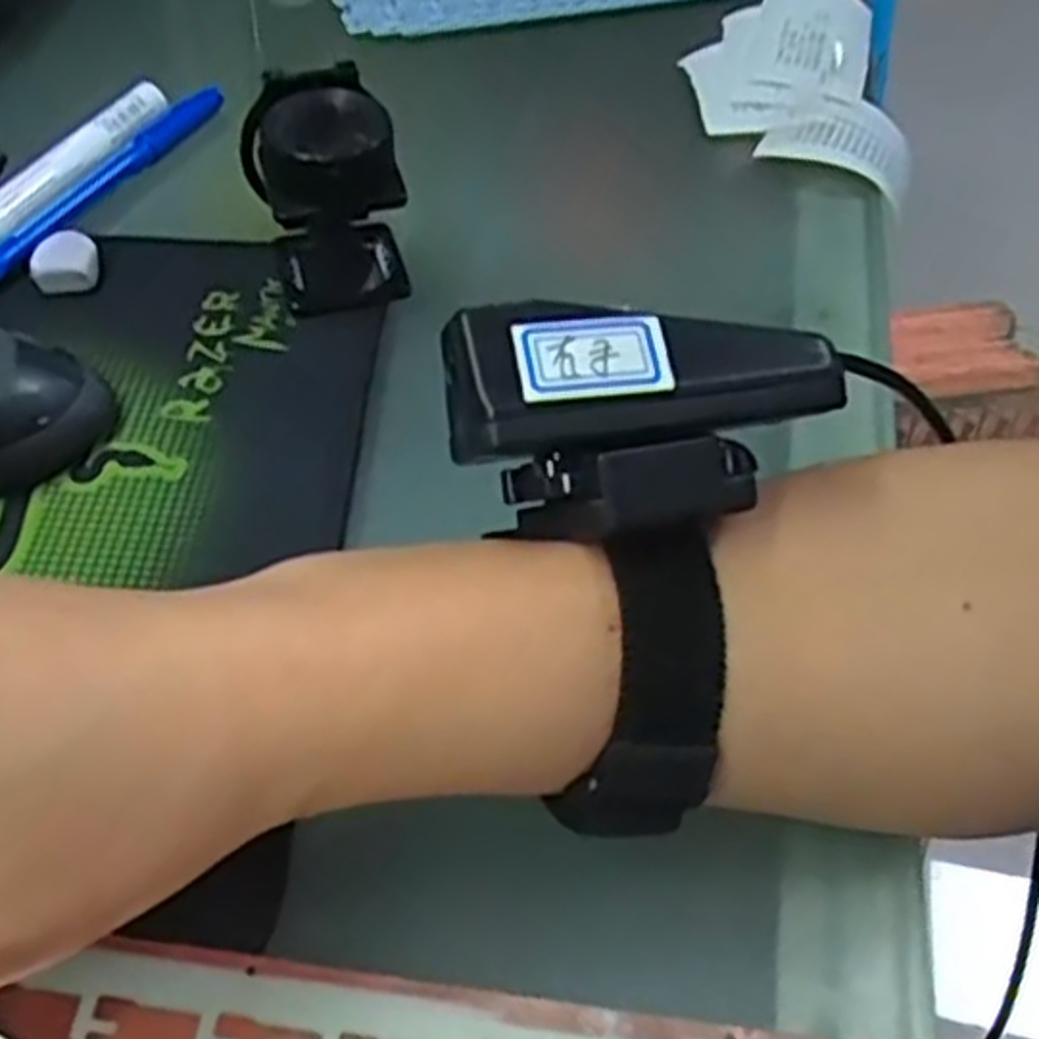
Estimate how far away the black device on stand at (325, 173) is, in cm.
34.3
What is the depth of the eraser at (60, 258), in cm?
35.6
